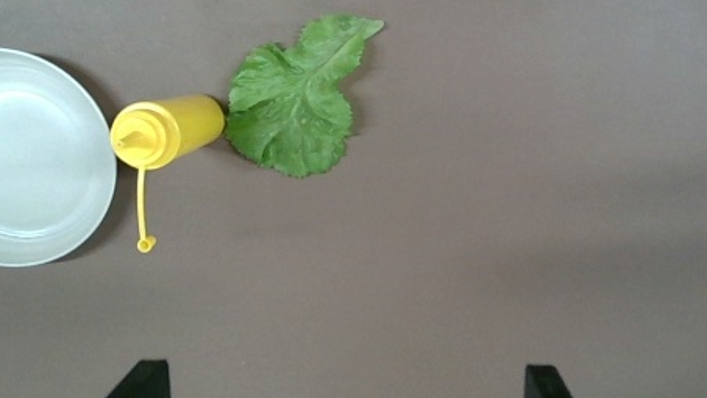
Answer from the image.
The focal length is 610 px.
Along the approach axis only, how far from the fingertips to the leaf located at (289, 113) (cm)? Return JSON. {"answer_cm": 38.5}
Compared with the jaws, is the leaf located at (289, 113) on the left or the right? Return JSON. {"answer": "left"}
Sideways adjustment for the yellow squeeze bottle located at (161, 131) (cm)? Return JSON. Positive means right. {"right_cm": -14.3}
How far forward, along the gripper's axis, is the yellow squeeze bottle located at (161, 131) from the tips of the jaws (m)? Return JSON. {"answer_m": 0.252}
